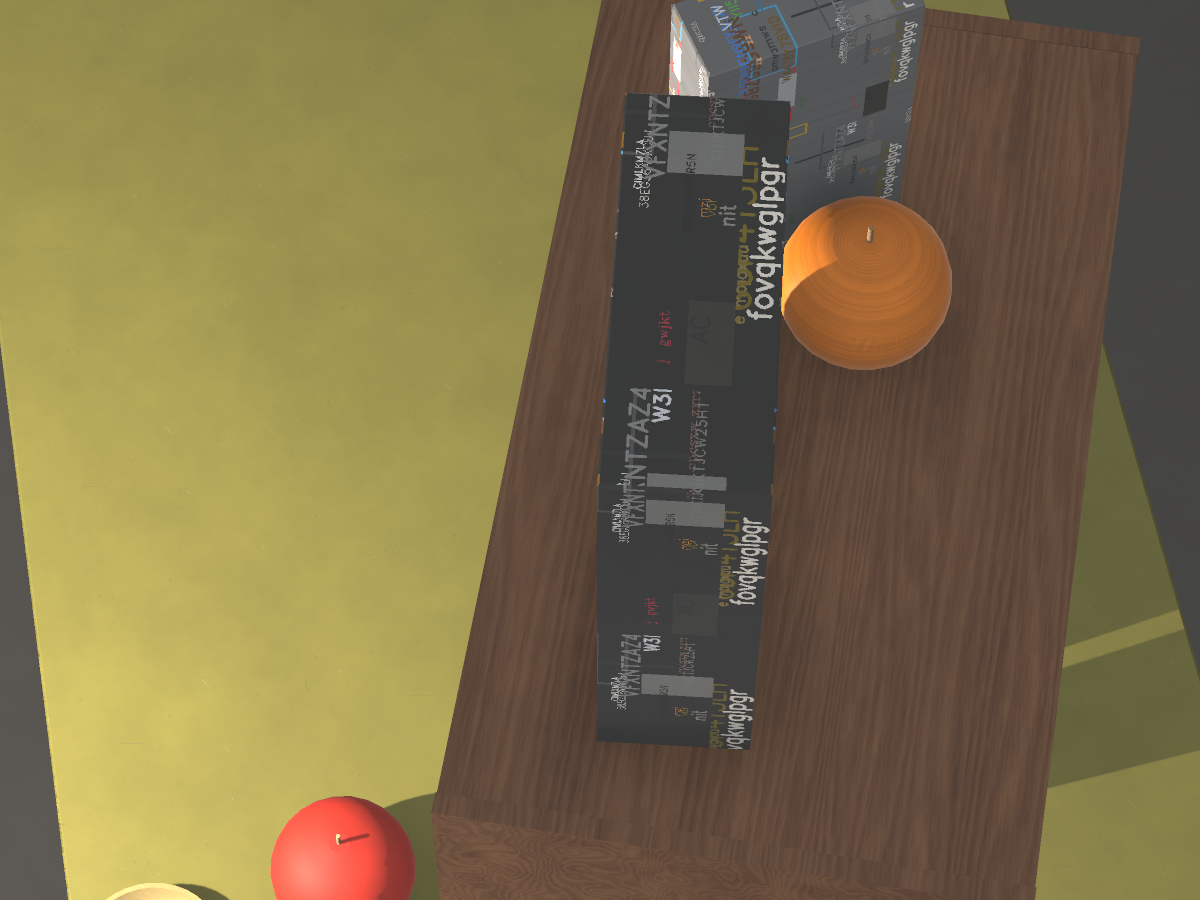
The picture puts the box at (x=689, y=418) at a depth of 1.33 meters.
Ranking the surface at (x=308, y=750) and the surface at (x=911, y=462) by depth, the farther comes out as the surface at (x=308, y=750).
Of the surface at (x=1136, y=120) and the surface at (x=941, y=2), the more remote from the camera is the surface at (x=1136, y=120).
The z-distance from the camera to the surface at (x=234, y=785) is 2.21 meters.
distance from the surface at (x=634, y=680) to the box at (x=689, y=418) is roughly 0.17 meters
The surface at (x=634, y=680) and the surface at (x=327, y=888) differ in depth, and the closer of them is the surface at (x=634, y=680).
